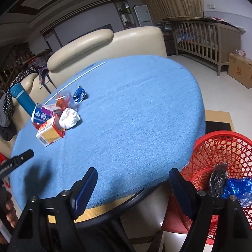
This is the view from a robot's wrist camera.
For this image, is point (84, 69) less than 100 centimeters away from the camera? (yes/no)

Yes.

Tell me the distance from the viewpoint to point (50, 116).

~0.309 meters.

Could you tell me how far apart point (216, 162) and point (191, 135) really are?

~0.181 meters.

